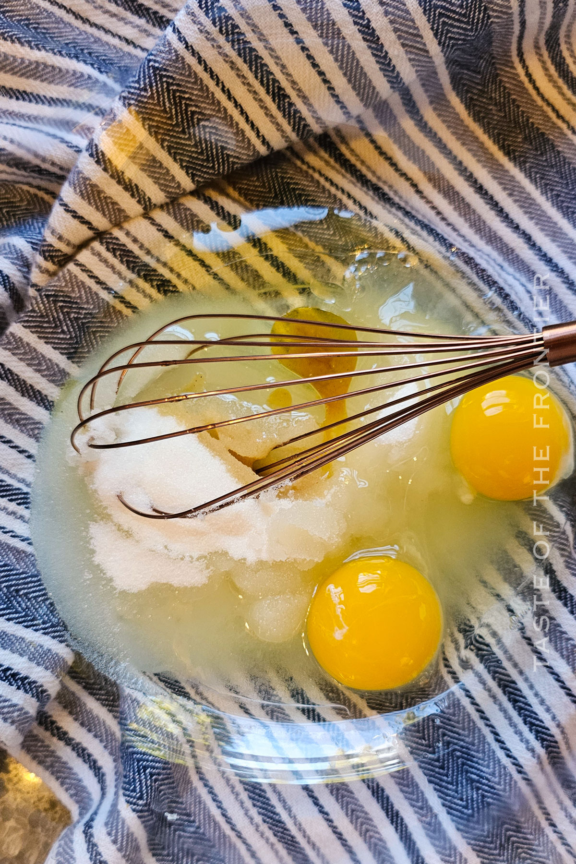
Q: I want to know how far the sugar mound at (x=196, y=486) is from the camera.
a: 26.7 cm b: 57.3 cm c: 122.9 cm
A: a
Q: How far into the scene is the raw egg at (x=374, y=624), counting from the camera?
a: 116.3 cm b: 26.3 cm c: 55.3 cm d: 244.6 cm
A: b
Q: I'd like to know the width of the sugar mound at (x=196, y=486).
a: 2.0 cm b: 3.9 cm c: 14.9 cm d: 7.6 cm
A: d
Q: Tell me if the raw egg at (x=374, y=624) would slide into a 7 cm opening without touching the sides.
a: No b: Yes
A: b
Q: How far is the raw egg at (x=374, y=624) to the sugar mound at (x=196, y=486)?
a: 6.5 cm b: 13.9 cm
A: a
